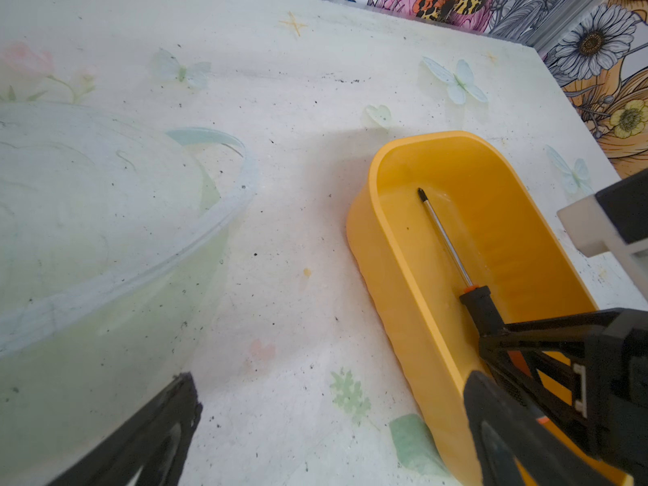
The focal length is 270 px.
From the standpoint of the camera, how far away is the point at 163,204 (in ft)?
0.625

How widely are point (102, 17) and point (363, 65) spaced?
25.4cm

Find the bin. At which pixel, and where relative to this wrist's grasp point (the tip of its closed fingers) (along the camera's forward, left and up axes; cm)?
(406, 269), offset (7.0, -4.8, 3.3)

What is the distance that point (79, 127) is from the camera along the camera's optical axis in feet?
0.621

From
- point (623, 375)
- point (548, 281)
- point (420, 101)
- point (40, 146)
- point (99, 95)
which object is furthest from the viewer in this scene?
point (420, 101)

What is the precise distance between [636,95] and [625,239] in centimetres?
66.2

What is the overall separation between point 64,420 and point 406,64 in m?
0.451

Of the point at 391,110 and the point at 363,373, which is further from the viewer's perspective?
the point at 391,110

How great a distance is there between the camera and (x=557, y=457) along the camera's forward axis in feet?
0.195

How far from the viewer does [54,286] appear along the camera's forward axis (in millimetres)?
156

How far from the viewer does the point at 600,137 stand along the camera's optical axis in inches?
23.02

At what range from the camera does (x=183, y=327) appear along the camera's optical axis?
170 millimetres

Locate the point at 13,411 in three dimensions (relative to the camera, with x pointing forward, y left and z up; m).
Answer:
(0.135, 0.145, -0.074)

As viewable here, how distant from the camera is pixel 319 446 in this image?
172mm

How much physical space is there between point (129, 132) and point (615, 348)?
325 millimetres

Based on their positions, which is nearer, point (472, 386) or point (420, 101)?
point (472, 386)

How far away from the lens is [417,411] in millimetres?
200

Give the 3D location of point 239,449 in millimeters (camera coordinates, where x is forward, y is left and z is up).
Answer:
(159, 47, -109)
